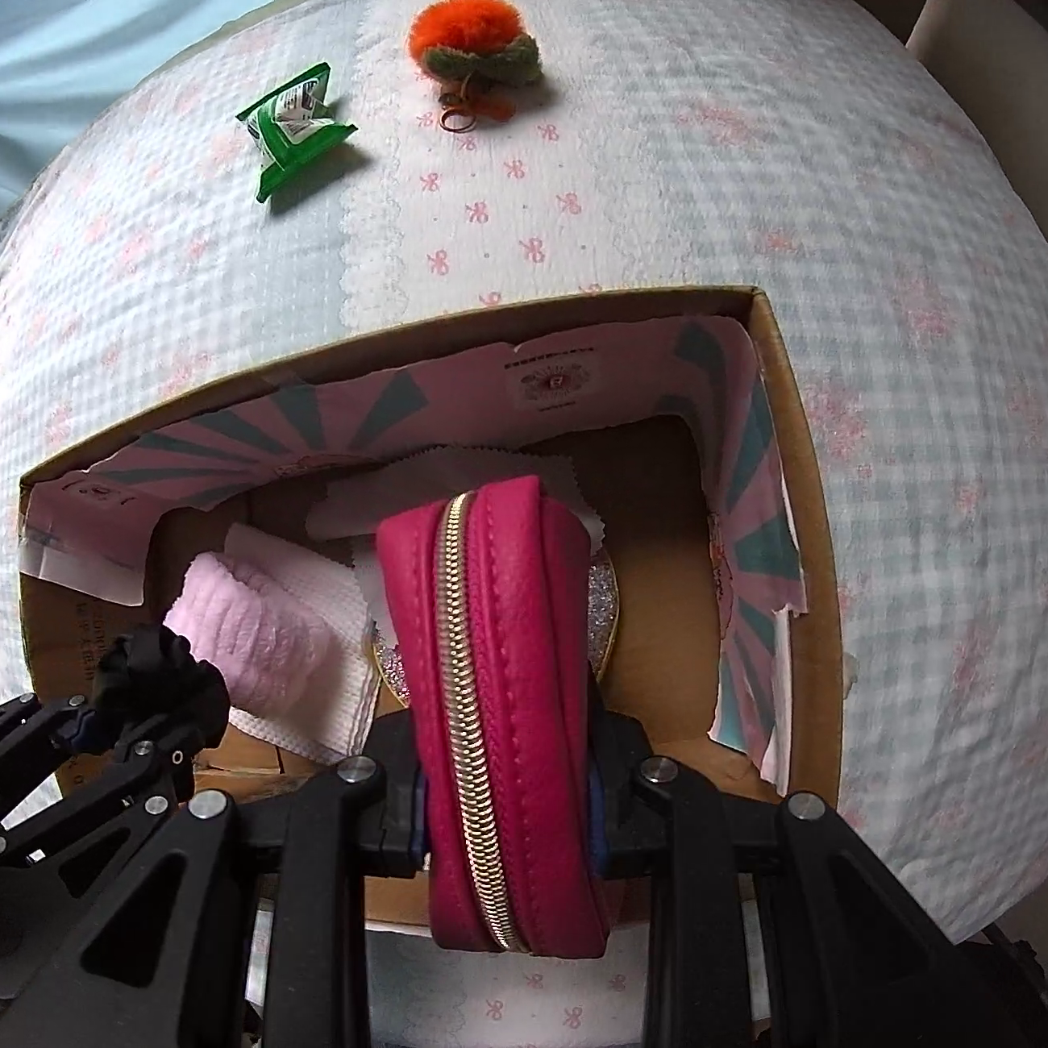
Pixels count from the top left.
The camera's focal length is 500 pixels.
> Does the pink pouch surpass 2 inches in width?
Nope.
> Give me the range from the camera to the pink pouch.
3.4 inches.
